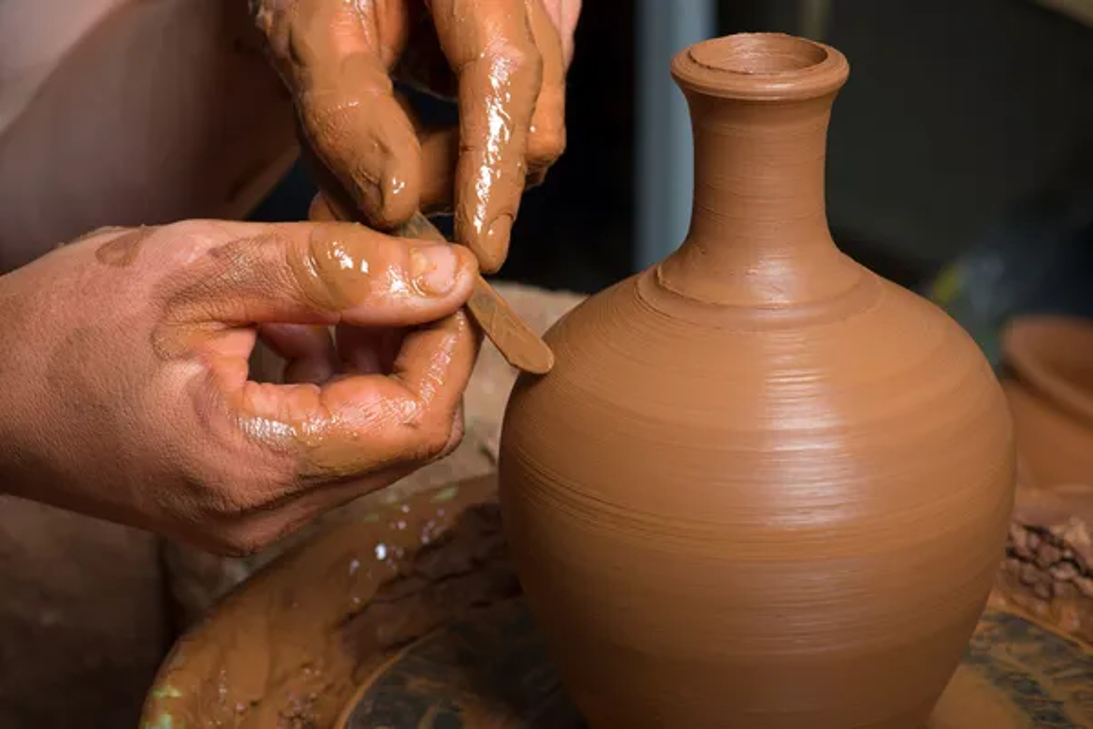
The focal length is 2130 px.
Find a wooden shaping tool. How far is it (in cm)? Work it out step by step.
Location: (480, 303)
Edge pixels: (323, 190), (551, 367)
Span in the image = √((551 - 323)² + (367 - 190)²) = 289 px
Real span ≈ 7.5 cm
Distance = focal length · real span / span in the image = 2130 · 7.5 / 289 = 55.3 cm
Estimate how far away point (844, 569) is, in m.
0.526
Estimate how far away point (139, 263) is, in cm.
54.4
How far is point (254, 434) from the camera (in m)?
0.532
